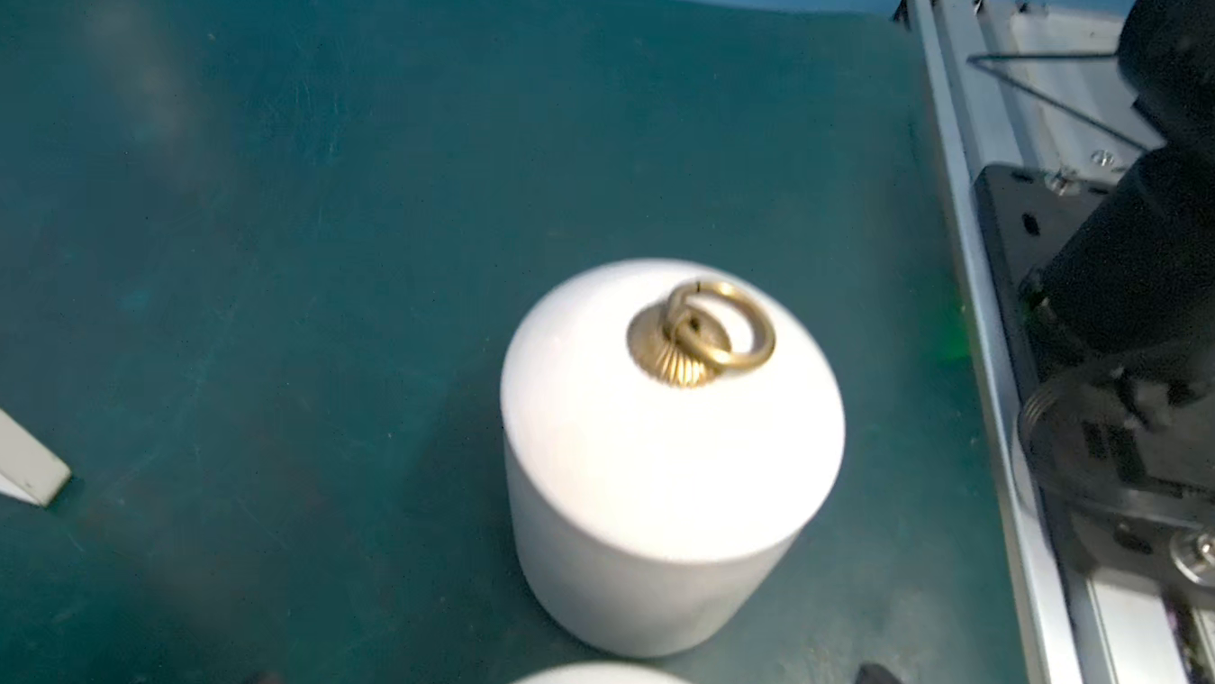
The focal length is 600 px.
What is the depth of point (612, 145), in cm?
30.4
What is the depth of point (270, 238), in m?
0.25
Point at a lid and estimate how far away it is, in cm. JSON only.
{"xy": [687, 474], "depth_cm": 11.6}
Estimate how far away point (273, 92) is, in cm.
31.3
